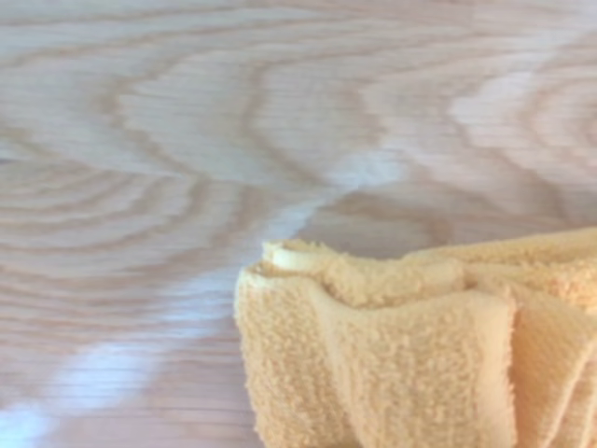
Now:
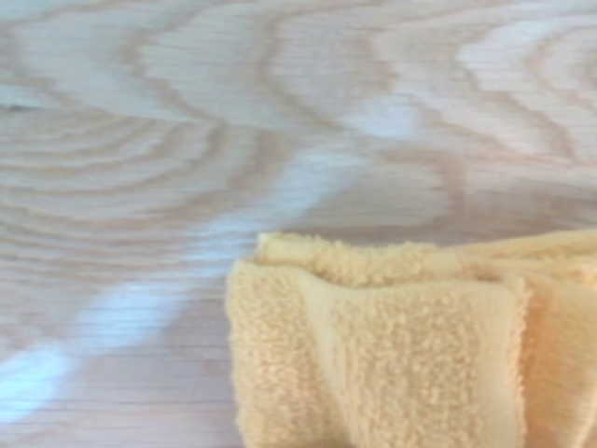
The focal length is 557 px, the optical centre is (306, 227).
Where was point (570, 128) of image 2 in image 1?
[562, 187]
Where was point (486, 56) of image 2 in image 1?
[479, 110]
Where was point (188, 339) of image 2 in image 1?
[168, 400]
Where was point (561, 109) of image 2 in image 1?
[554, 167]
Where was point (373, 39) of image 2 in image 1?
[362, 91]
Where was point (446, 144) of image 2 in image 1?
[434, 202]
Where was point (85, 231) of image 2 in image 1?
[63, 289]
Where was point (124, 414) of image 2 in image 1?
out of view
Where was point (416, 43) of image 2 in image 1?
[407, 95]
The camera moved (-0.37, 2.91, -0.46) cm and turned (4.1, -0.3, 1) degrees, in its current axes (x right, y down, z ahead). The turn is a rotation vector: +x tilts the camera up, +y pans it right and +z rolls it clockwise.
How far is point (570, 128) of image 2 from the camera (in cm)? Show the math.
Same point in image 1: (562, 187)
Lens distortion: small
Corrected for the turn = (562, 187) rotated by (-4.1, 0.3, -1) degrees = (564, 222)
Shift in y = 222 - 128 = 94 px
Pixels from centre = 222 - 227 = -5 px
Depth = (focal length * move down - pixels from centre * move ahead) / shift = (557 * 2.91 - (-5) * (-0.46)) / 94 = (1620.87 - 2.3) / 94 = 1618.57 / 94 = 17.2 cm
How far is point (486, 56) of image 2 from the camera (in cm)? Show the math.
Same point in image 1: (479, 110)
Lens distortion: small
Corrected for the turn = (479, 110) rotated by (-4.1, 0.3, -1) degrees = (478, 148)
Shift in y = 148 - 56 = 92 px
Pixels from centre = 148 - 227 = -79 px
Depth = (focal length * move down - pixels from centre * move ahead) / shift = (557 * 2.91 - (-79) * (-0.46)) / 92 = (1620.87 - 36.34) / 92 = 1584.53 / 92 = 17.2 cm
